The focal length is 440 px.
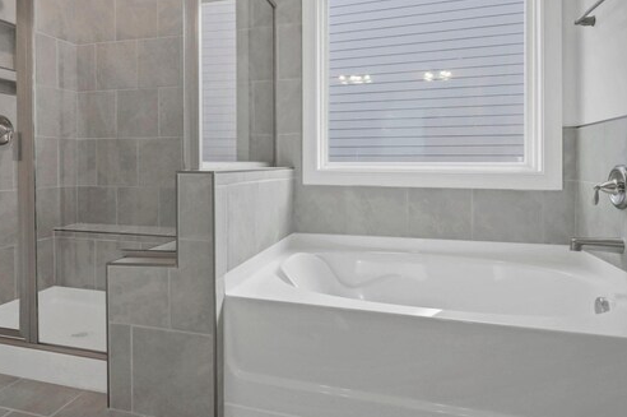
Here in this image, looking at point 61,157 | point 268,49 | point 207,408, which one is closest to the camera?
point 207,408

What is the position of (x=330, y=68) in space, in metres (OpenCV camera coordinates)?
(0.10, -0.82, 2.57)

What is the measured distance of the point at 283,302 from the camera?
1.58 meters

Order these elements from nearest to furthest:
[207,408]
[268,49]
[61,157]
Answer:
[207,408], [61,157], [268,49]

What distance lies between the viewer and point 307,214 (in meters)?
2.59

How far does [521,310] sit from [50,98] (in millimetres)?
2406

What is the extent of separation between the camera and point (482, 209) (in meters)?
2.36

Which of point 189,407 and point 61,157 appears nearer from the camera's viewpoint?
point 189,407

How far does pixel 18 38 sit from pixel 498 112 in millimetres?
2375

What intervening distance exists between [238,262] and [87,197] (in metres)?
0.85

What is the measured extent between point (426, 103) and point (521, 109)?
0.47m

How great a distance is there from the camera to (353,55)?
254cm

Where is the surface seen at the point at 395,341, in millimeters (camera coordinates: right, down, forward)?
(269, 439, 1497)

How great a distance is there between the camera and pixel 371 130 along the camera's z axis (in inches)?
100

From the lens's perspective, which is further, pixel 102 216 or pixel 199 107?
pixel 102 216

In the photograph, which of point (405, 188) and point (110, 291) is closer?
point (110, 291)

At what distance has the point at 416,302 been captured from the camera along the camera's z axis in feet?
7.51

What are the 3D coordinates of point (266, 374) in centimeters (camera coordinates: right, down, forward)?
(-17, 61, 163)

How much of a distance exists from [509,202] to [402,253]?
0.60 m

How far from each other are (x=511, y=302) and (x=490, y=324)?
2.80 ft

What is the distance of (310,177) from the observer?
256cm

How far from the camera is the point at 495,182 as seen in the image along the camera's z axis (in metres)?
2.33

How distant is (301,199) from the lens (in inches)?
102
